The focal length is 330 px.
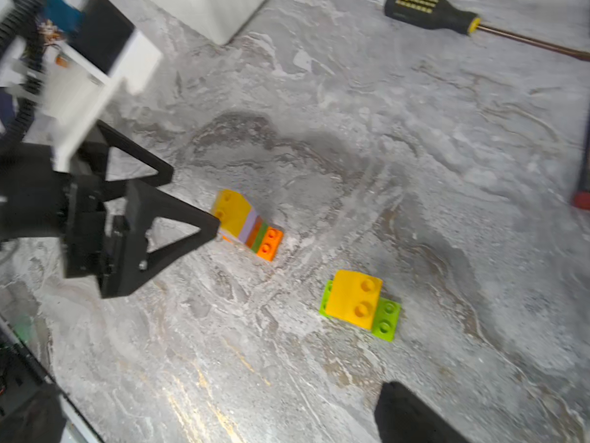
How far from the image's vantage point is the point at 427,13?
1.261 ft

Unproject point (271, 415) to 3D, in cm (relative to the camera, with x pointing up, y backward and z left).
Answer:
(-16.8, -31.2, 2.6)

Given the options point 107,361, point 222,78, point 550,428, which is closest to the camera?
point 550,428

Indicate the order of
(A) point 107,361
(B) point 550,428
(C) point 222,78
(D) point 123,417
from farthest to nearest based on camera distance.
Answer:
1. (C) point 222,78
2. (A) point 107,361
3. (D) point 123,417
4. (B) point 550,428

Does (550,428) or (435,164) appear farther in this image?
(435,164)

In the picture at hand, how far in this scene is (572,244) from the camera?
31.3 centimetres

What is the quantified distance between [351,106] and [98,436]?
451 millimetres

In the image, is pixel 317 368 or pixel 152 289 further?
pixel 152 289

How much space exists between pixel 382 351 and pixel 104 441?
0.309 metres

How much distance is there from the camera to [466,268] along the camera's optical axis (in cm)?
32.0

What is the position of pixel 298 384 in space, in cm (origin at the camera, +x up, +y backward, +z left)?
(-14.0, -31.6, 0.1)

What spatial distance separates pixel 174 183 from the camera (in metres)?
0.416

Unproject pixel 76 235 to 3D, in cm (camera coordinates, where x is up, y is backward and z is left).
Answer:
(-0.9, -19.1, 14.3)

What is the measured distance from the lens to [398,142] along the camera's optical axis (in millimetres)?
369

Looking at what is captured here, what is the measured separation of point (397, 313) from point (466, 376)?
63 millimetres

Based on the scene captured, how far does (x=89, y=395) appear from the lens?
350 millimetres

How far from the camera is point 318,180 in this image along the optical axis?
374mm

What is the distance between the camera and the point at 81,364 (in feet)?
1.193

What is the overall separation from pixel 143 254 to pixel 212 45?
380mm

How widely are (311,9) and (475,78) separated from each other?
0.221 m

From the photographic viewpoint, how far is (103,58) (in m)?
0.177

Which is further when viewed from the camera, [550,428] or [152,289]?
[152,289]

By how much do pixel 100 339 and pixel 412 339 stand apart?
34.4cm
